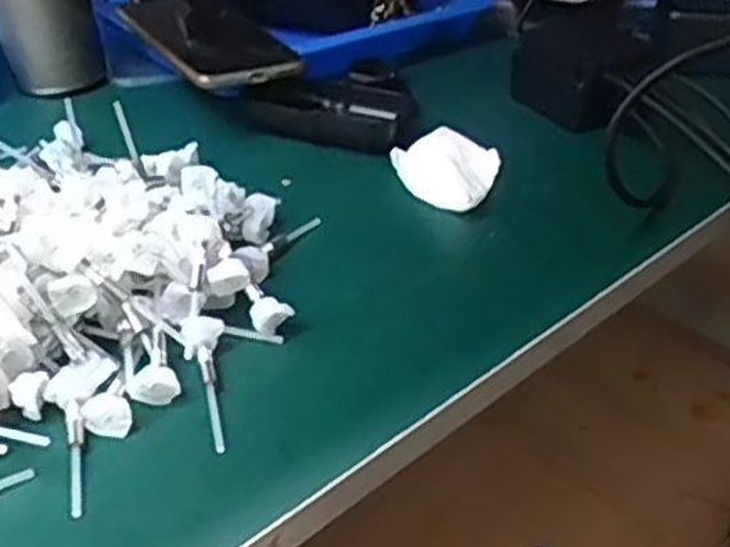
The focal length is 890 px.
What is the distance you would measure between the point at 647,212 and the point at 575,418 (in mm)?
819

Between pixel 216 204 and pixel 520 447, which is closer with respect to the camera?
pixel 216 204

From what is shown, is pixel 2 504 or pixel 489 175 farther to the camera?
pixel 489 175

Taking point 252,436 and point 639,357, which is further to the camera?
point 639,357

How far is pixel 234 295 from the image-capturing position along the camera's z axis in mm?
428

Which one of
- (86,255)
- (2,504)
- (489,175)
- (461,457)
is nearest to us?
(2,504)

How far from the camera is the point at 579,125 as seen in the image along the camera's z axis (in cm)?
58.6

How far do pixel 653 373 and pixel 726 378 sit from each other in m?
0.119

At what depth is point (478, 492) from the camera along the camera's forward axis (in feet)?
3.839

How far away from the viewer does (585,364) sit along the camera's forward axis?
1289 mm

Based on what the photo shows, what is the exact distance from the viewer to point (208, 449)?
357 mm

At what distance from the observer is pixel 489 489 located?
1172mm

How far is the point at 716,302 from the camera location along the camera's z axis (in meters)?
1.269

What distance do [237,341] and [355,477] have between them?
0.092 m

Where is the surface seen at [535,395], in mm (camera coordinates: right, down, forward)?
(242, 173, 1258)

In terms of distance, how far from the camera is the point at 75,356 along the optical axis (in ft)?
1.247

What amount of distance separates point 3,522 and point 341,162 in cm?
29.5

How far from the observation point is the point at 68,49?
633 millimetres

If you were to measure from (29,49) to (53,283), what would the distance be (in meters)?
0.300

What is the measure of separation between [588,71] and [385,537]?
0.751 meters

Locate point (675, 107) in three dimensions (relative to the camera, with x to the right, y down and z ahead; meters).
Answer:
(0.187, -0.100, 0.533)

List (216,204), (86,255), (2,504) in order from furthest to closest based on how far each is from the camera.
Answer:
(216,204), (86,255), (2,504)

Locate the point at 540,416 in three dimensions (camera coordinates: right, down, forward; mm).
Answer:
(247, 201, 1246)
